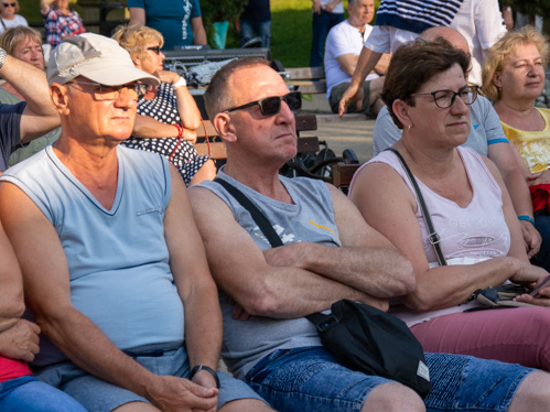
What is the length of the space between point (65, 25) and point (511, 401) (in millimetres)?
11213

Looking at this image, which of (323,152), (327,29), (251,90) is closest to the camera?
(251,90)

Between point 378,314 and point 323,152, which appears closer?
point 378,314

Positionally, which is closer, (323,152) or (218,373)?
(218,373)

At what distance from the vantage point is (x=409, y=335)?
3.42 m

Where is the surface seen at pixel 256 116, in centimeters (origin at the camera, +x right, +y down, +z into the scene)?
(-7, -31, 375)

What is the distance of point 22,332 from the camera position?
10.4ft

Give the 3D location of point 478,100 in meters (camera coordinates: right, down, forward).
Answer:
(0.96, -0.50, 5.20)

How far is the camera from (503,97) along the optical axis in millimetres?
5543

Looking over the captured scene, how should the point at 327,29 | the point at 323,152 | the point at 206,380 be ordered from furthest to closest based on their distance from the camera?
1. the point at 327,29
2. the point at 323,152
3. the point at 206,380

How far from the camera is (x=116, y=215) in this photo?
343cm

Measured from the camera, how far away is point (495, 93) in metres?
5.56

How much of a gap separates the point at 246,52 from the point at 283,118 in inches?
295

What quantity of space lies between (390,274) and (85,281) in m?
1.02

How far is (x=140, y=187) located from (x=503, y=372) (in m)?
1.28

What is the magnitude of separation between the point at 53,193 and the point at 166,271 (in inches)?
17.4

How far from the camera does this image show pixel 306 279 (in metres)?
3.51

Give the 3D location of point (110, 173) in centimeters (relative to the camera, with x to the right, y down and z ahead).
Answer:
(-54, -11, 353)

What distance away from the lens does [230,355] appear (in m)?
3.60

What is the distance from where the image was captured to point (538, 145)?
217 inches

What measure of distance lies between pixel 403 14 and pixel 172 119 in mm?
1564

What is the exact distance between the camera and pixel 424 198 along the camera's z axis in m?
4.02

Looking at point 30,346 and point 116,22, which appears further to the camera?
point 116,22
